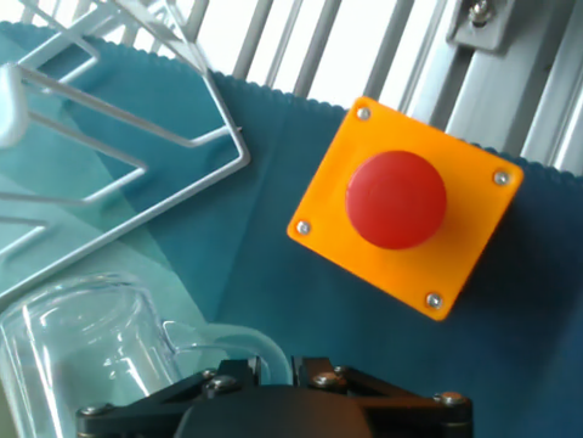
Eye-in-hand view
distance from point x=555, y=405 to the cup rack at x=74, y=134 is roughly 264 millimeters
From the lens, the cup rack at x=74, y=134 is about 246 millimeters away.
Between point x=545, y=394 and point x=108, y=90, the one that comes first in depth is point x=545, y=394.
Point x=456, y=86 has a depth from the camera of 298 millimeters.
